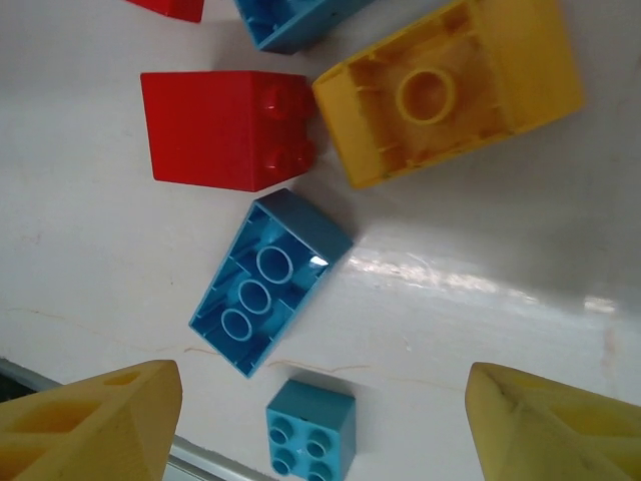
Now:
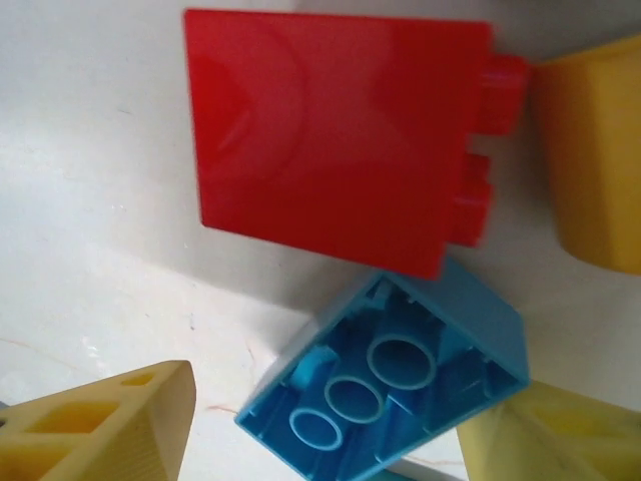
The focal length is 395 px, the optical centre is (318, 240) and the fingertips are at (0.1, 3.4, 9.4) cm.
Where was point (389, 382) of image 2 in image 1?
[270, 279]
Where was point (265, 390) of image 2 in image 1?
[204, 296]
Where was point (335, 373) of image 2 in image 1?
[242, 279]
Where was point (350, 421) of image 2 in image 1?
[254, 313]
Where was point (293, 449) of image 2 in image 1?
[225, 343]
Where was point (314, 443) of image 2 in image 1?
[237, 336]
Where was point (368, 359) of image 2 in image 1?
[258, 266]
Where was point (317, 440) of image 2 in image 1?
[238, 333]
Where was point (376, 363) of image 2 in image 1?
[262, 268]
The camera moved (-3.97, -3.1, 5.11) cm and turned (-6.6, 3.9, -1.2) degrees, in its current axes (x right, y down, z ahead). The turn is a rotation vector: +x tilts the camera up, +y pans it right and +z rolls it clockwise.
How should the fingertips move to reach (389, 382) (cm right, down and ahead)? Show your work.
Same point in image 1: (270, 279)
Lens distortion: small
Without the rotation = (270, 279) rotated by (6.6, -3.9, 1.2) degrees = (242, 232)
Parallax in y = 232 - 382 = -150 px
Pixels from centre = 232 - 240 = -8 px
Depth = (focal length * move down - pixels from centre * move ahead) / parallax = (395 * (-3.1) - (-8) * 5.11) / (-150) = (-1224.5 - (-40.88)) / (-150) = -1183.62 / (-150) = 7.9 cm
Right of the camera = (x - centre x) * depth / focal length = (389 - 318) * 7.9 / 395 = 1.4 cm
Down from the camera = (y - centre y) * depth / focal length = (382 - 240) * 7.9 / 395 = 2.8 cm
From the fingertips = (right, down, depth) - fingertips = (1.4, 2.8, 7.9) - (0.1, 3.4, 9.4) = (1.3, -0.6, -1.5) cm
Would the fingertips close on that exact spot? maybe
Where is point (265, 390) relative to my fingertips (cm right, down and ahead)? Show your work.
Same point in image 1: (204, 296)
Lens distortion: small
Without the rotation = (204, 296) rotated by (6.6, -3.9, 1.2) degrees = (175, 248)
Parallax in y = 248 - 390 = -142 px
Pixels from centre = 248 - 240 = 8 px
Depth = (focal length * move down - pixels from centre * move ahead) / parallax = (395 * (-3.1) - 8 * 5.11) / (-142) = (-1224.5 - 40.88) / (-142) = -1265.38 / (-142) = 8.9 cm
Right of the camera = (x - centre x) * depth / focal length = (265 - 318) * 8.9 / 395 = -1.2 cm
Down from the camera = (y - centre y) * depth / focal length = (390 - 240) * 8.9 / 395 = 3.4 cm
From the fingertips = (right, down, depth) - fingertips = (-1.2, 3.4, 8.9) - (0.1, 3.4, 9.4) = (-1.3, 0.0, -0.5) cm
Would the fingertips close on that exact spot? yes
